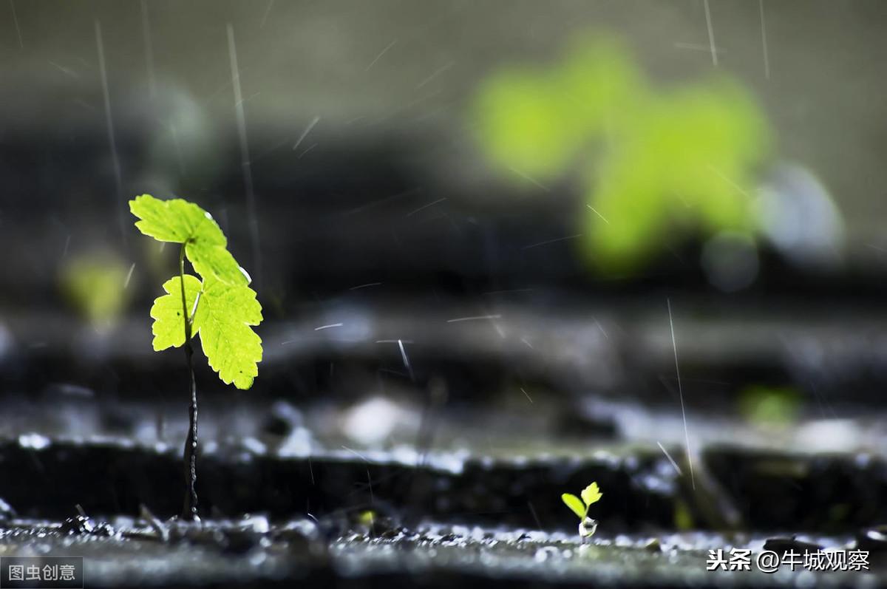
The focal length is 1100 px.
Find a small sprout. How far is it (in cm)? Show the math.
Pixel: (201, 309)
Edges: (188, 202), (196, 519)
Size in the image = sqrt((196 - 188)^2 + (519 - 202)^2) = 317 px
Real size ≈ 8.4 cm
Distance = focal length * real size / size in the image = 1100 * 8.4 / 317 = 29.1 cm
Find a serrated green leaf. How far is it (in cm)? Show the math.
Pixel: (189, 234)
Edges: (136, 197), (248, 280)
Size in the image = sqrt((248 - 136)^2 + (280 - 197)^2) = 139 px
Real size ≈ 3.5 cm
Distance = focal length * real size / size in the image = 1100 * 3.5 / 139 = 27.7 cm
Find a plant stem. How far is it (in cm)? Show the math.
Pixel: (191, 413)
Edges: (183, 246), (191, 517)
Size in the image = sqrt((191 - 183)^2 + (517 - 246)^2) = 271 px
Real size ≈ 7.2 cm
Distance = focal length * real size / size in the image = 1100 * 7.2 / 271 = 29.2 cm
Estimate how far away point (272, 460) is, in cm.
33.4
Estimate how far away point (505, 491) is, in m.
0.343
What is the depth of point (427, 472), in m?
0.341
